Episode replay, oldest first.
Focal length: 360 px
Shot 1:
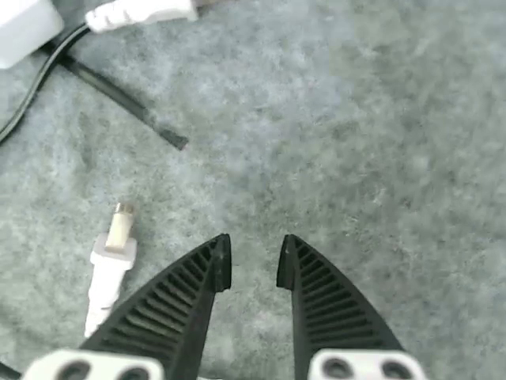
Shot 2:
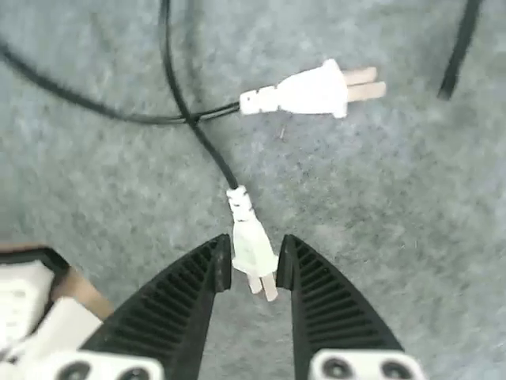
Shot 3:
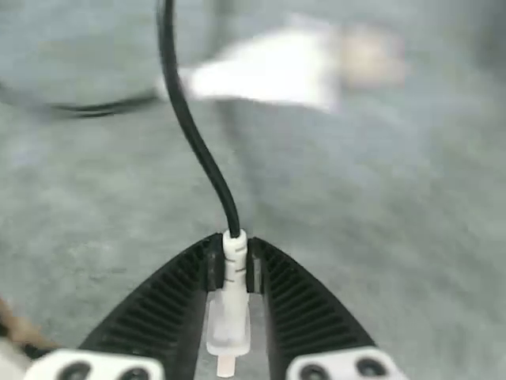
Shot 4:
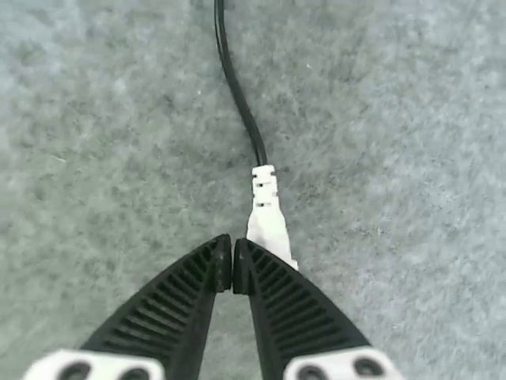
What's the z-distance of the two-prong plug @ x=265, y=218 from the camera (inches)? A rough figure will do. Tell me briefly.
Its depth is about 5 inches.
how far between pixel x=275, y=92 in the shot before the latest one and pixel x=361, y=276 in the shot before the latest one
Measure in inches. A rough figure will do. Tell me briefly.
3 inches
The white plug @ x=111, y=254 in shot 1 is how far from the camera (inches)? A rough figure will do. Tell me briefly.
That's 5 inches.
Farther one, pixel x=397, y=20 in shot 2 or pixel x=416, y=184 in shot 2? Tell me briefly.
Pixel x=416, y=184 in shot 2 is further away.
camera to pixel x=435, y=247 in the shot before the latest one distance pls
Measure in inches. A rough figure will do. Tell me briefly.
Approximately 5 inches.
